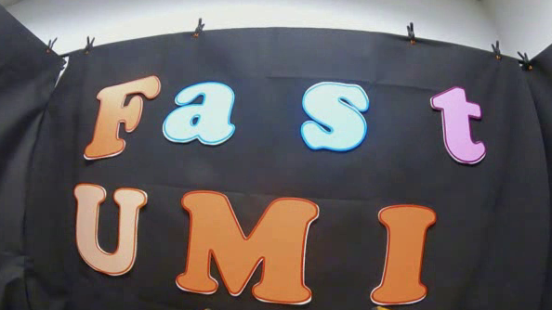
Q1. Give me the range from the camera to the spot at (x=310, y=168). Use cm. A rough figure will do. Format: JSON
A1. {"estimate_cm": 78}

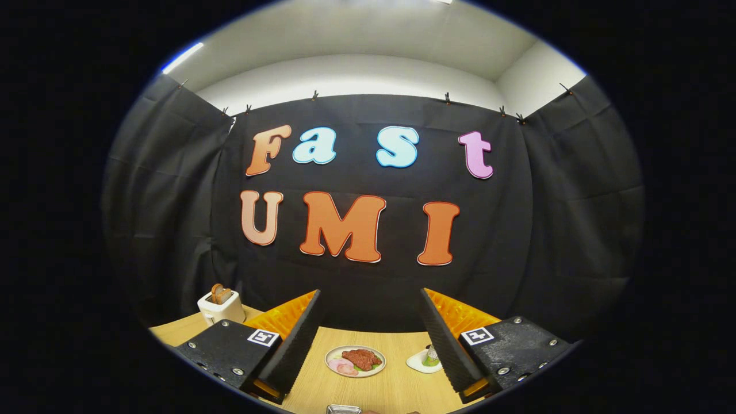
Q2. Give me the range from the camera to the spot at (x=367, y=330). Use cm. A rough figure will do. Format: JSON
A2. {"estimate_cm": 75}

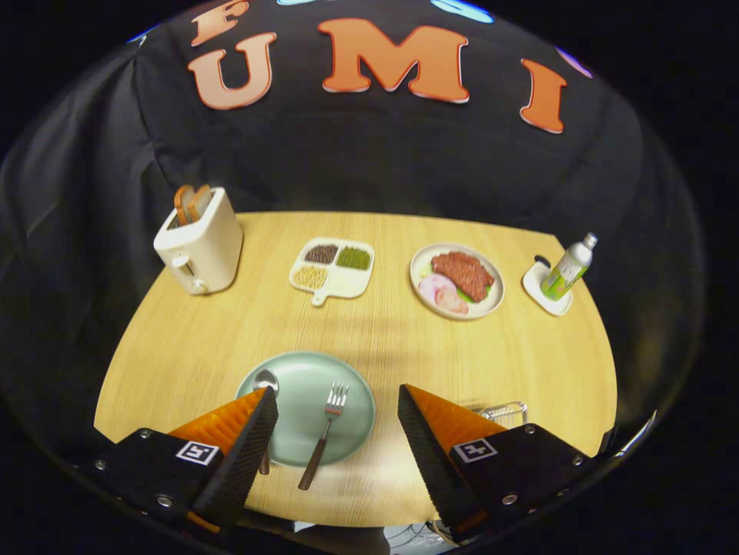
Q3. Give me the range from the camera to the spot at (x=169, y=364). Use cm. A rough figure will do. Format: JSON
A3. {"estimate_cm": 34}

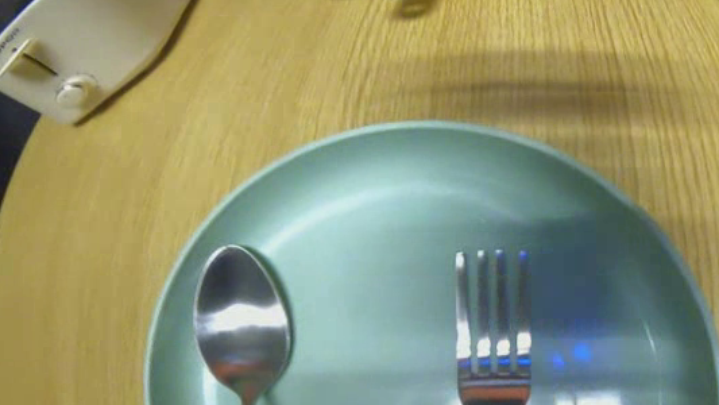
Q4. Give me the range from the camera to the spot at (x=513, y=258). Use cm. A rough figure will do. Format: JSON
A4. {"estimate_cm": 15}

